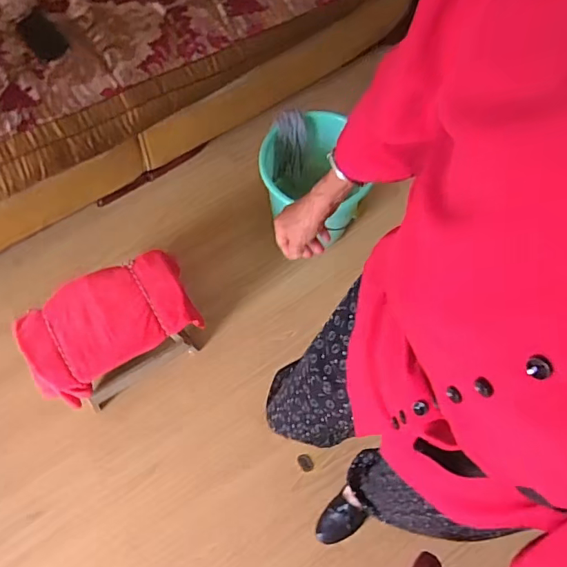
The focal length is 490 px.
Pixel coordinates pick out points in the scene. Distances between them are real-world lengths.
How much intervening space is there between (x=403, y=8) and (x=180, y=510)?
5.288 feet

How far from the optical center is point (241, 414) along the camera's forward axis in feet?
4.244

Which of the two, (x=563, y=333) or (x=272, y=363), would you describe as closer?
(x=563, y=333)

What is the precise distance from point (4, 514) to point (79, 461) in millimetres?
220

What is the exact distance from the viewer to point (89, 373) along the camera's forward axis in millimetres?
1035

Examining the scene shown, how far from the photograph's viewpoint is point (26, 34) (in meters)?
1.231

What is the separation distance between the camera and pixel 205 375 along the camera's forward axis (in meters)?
1.319

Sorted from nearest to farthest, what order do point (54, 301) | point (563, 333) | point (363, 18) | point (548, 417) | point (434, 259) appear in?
point (563, 333)
point (548, 417)
point (434, 259)
point (54, 301)
point (363, 18)

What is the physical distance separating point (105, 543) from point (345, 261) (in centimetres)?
98.4

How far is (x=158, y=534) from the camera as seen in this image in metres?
1.114

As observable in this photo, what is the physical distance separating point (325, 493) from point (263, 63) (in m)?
1.128

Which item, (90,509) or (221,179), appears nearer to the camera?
(90,509)

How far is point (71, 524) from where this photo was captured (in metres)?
1.113

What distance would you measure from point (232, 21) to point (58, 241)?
0.746m

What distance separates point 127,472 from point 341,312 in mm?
834

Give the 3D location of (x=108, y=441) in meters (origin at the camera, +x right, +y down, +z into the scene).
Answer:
(-0.448, 0.405, 1.203)

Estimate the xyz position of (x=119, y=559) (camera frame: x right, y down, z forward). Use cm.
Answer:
(-38.8, 65.3, 108.8)

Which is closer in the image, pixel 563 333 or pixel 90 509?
pixel 563 333

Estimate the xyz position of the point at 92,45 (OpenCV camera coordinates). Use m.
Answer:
(-0.464, -0.570, 1.224)

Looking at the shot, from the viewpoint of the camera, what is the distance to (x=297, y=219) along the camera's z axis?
640 mm

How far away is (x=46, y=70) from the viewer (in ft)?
3.869

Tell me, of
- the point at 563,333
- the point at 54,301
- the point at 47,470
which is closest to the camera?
the point at 563,333

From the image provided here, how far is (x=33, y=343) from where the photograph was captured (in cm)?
103.6
